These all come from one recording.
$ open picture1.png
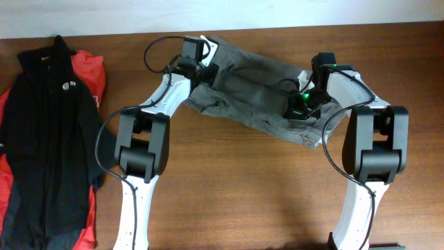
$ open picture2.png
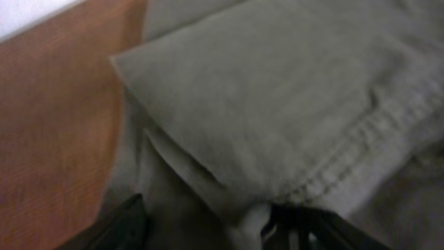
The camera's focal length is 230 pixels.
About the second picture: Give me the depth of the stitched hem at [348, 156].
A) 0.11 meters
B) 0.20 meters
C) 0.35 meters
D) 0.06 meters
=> A)
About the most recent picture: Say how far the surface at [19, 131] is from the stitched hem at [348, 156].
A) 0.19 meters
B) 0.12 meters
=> A)
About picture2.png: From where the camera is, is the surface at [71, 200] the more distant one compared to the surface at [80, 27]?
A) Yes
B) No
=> B)
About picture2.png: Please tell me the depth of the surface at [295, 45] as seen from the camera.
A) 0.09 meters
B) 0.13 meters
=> B)
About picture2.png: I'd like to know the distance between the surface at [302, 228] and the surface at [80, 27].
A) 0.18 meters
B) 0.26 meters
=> A)
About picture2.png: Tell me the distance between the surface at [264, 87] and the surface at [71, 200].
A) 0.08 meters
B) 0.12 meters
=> B)
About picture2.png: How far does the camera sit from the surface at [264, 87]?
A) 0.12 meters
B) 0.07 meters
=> A)
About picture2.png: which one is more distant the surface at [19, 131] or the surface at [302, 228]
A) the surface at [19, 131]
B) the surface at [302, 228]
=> A)
